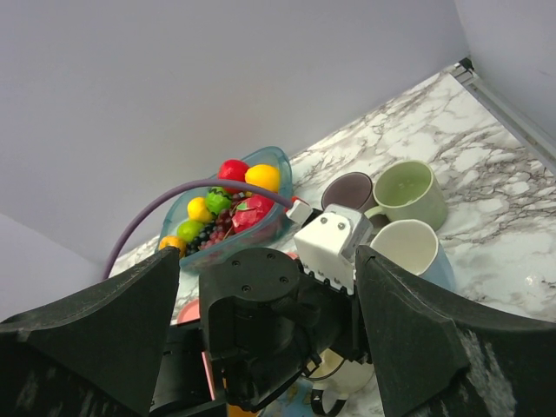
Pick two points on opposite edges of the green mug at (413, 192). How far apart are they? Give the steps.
Real span ≈ 9.8 cm
Opposite edges: (374, 185), (443, 198)
Span in pixels = √((443 − 374)² + (198 − 185)²) = 70 px
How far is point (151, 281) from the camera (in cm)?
11.6
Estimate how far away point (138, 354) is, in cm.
10.5
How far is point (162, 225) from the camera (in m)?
1.012
